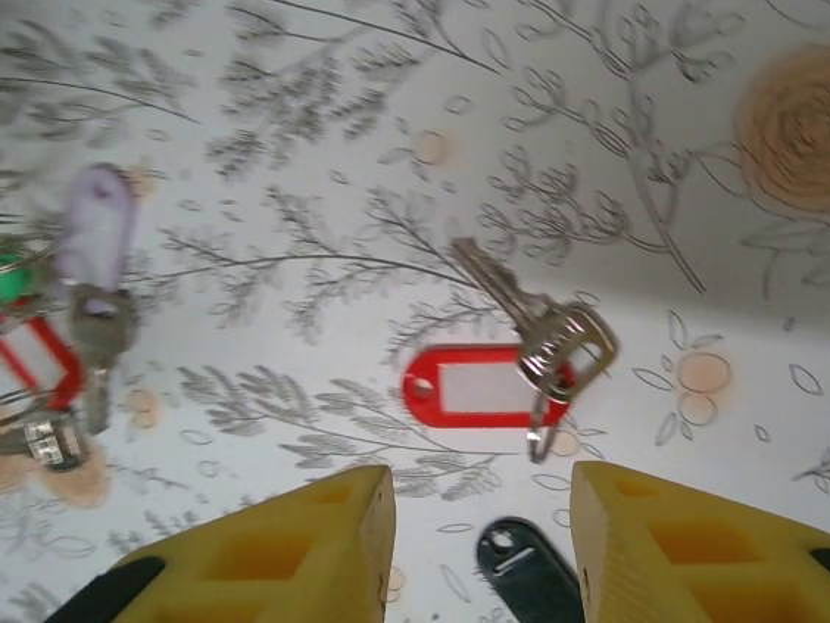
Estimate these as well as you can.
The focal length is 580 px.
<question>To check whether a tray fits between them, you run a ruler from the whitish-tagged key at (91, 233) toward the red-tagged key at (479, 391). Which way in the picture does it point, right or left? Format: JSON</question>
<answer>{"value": "right"}</answer>
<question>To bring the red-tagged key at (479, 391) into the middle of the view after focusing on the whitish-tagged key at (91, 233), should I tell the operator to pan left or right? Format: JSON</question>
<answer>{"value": "right"}</answer>
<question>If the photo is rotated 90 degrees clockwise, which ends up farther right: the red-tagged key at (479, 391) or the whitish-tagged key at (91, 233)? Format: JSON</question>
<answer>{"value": "the whitish-tagged key"}</answer>
